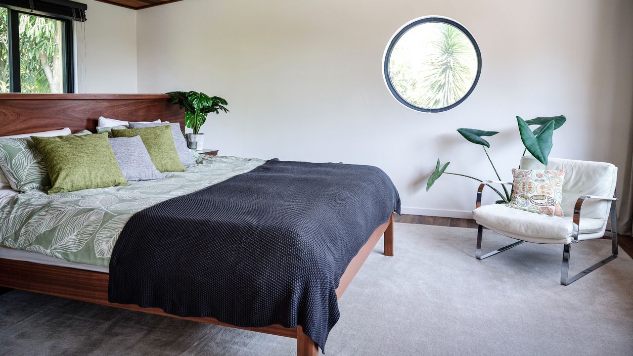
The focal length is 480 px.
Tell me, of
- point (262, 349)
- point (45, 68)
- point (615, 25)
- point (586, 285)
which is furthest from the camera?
point (45, 68)

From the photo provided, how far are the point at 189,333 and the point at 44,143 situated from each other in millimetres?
1474

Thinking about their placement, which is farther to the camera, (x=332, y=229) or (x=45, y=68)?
(x=45, y=68)

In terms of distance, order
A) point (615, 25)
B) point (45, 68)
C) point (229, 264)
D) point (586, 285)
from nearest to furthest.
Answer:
point (229, 264) → point (586, 285) → point (615, 25) → point (45, 68)

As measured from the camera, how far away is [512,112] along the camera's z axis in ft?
15.6

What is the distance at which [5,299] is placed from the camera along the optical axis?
113 inches

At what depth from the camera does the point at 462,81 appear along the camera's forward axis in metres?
5.11

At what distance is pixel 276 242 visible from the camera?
195cm

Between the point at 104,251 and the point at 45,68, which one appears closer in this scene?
the point at 104,251

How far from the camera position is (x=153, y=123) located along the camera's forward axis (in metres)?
4.00

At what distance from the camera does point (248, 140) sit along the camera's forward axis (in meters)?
5.79

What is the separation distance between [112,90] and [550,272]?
5.13 metres

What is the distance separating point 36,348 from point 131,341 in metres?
0.44

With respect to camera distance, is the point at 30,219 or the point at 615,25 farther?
the point at 615,25

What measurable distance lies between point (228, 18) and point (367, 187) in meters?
3.50

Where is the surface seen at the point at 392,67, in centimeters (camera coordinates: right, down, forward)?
(83, -121, 529)

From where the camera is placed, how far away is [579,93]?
4.54 metres

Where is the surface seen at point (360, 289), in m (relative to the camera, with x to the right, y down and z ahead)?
(0.29, 0.72, 3.15)

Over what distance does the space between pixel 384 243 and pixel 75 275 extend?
2.26 m

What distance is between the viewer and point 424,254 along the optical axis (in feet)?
12.6

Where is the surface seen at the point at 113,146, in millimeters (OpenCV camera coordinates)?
(-1361, -211, 3242)

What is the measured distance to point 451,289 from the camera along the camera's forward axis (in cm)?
316

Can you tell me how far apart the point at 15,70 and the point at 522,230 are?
4.98 meters
